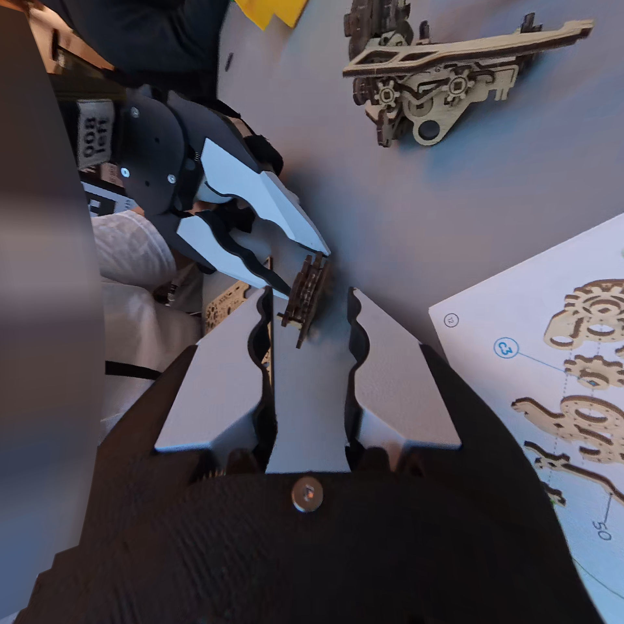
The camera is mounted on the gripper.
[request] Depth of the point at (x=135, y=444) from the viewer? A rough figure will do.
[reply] 62 mm
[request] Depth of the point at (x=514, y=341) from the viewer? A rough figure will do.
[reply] 100 mm
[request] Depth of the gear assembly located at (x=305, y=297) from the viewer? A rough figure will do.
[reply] 159 mm
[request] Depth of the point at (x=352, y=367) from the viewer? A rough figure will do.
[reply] 161 mm
